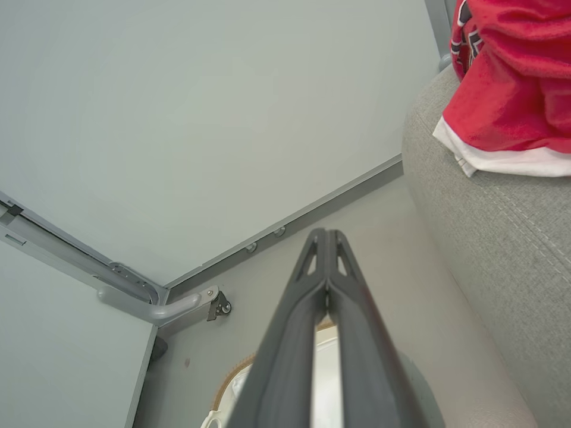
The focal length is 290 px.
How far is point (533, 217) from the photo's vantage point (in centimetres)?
17.7

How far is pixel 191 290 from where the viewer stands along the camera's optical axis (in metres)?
0.978

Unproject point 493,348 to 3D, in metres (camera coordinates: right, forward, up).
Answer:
(0.311, 0.402, -0.202)

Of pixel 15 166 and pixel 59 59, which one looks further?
pixel 15 166

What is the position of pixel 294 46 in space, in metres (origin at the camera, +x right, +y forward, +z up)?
(0.018, 0.548, 0.317)

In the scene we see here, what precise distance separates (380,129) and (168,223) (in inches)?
23.02

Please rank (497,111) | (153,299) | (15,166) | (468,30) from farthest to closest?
(153,299)
(15,166)
(468,30)
(497,111)

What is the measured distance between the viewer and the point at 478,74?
0.196 meters

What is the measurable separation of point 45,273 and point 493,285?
2.710 feet

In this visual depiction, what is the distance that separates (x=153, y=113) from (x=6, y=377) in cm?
54.3

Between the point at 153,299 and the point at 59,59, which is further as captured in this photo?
the point at 153,299

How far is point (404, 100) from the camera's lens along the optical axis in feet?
2.022

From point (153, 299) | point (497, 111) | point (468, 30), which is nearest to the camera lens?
point (497, 111)

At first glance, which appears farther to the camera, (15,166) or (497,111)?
(15,166)

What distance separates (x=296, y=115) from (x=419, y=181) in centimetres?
37.0

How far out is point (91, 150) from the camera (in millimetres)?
655

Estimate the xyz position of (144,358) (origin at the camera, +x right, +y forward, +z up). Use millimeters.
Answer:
(-352, 759, -362)

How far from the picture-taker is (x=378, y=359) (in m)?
0.057

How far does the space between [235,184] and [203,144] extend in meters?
0.121

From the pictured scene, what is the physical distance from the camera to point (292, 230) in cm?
87.8

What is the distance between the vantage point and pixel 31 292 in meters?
0.629

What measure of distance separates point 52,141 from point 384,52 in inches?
27.65

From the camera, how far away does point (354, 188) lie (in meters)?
0.830
